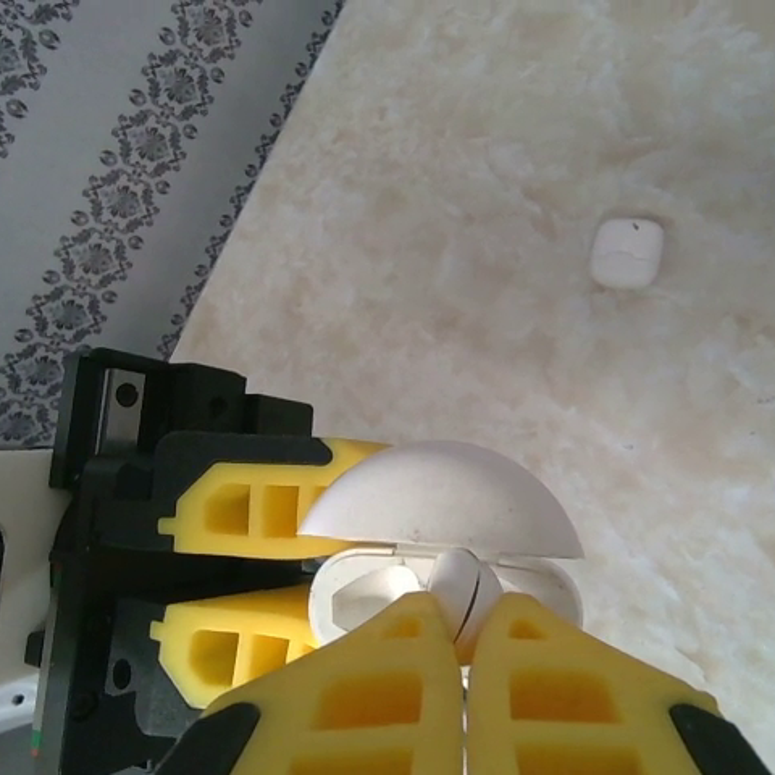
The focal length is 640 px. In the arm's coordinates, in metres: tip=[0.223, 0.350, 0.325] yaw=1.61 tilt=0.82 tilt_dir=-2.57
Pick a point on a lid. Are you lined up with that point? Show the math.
Lid: pixel (433, 493)
Spot straight below the gripper: (723, 566)
Offset right in the picture: about -0.007 m
Offset up in the picture: about 0.020 m
Picture right, in the arm's axes = (cos(yaw), sin(yaw)) = (cos(1.61), sin(1.61)) = (-0.039, 0.999)
Picture up, in the arm's axes = (-sin(yaw), cos(yaw)) = (-0.999, -0.039)
Move = offset right * picture right + offset up * picture up = -0.007 * (-0.039, 0.999) + 0.020 * (-0.999, -0.039) = (-0.020, -0.008) m
New position = tip + move = (0.223, 0.350) + (-0.020, -0.008) = (0.203, 0.342) m
Distance to move = sqrt((-0.020)^2 + (-0.008)^2) = 0.022 m
Lined up (within 0.02 m)? 0.022 >= 0.02, so no
